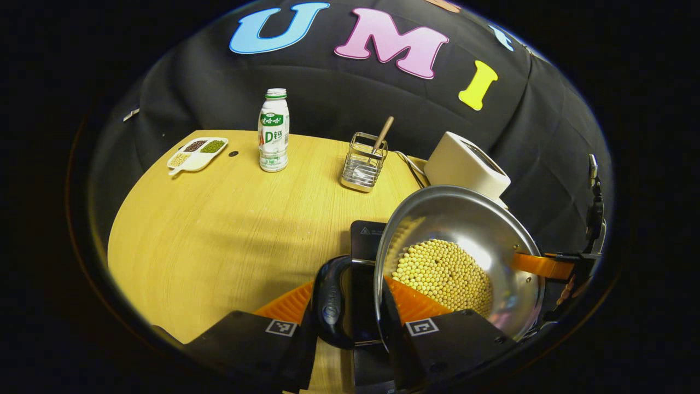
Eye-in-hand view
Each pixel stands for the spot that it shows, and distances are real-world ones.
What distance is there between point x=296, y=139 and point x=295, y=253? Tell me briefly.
Straight-line distance, point x=296, y=139 to point x=295, y=253: 404 mm.
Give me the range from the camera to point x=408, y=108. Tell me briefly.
In camera coordinates, point x=408, y=108 has a depth of 525 mm.
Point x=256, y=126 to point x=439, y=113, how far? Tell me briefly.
The distance from point x=256, y=126 to point x=439, y=113 is 695 mm.
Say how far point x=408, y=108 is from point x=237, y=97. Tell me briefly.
Between point x=408, y=108 and point x=237, y=97, the distance is 615 mm.
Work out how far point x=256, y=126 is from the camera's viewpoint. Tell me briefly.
The z-distance from the camera to point x=256, y=126 is 517 mm.
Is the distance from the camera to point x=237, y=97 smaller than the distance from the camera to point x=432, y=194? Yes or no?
no
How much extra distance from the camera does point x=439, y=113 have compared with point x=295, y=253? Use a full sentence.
Measured from the camera, point x=439, y=113 sits behind point x=295, y=253 by 297 mm.
